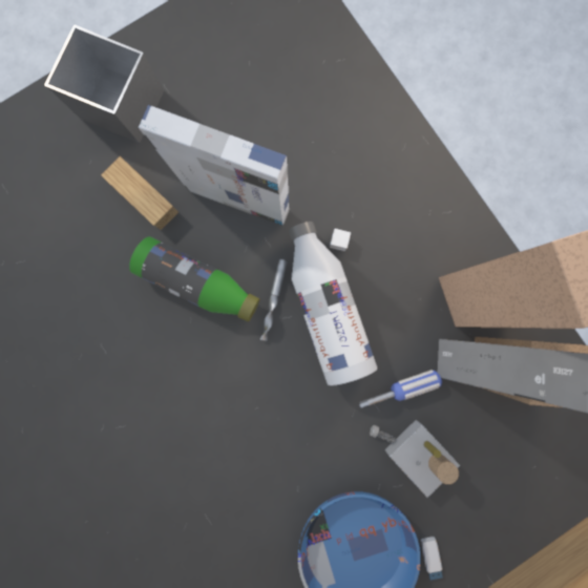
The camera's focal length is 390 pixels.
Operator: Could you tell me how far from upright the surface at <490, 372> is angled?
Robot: ~17 degrees
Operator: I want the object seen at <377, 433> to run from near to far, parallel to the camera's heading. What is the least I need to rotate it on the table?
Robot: ~63 degrees
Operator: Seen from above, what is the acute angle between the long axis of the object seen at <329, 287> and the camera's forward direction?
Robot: ~18 degrees
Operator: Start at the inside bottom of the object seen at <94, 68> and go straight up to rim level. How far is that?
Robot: ~6.7 cm
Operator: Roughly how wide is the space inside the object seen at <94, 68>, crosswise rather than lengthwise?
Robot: ~7.1 cm
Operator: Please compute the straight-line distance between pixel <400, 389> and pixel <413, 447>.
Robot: ~6.5 cm
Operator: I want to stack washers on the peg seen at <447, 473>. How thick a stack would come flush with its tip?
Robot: ~2.7 cm
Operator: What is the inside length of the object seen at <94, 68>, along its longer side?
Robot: ~7.9 cm
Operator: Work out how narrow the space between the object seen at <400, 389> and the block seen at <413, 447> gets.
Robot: ~2.9 cm
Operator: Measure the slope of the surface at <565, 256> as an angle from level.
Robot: ~1 degree
